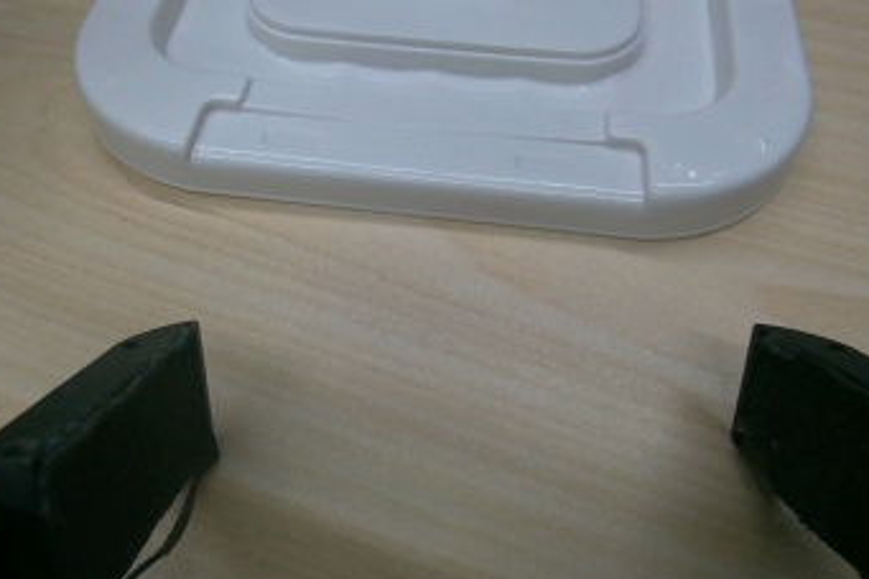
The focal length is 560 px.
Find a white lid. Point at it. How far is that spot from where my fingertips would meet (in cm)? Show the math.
Where the fingertips would meet: pixel (465, 338), depth ~ 11.2 cm
White lid: pixel (582, 116), depth ~ 12.4 cm
Ahead = object depth - fingertip depth = 12.4 - 11.2 = 1.2 cm
Right of the fingertips ~ 2.7 cm
Down from the fingertips ~ -4.9 cm
Straight-line distance = sqrt(ahead**2 + right**2 + down**2) = sqrt(1.2**2 + 2.7**2 + (-4.9)**2) = 5.7 cm
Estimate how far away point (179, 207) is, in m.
0.121
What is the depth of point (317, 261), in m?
0.114
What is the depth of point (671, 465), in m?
0.095
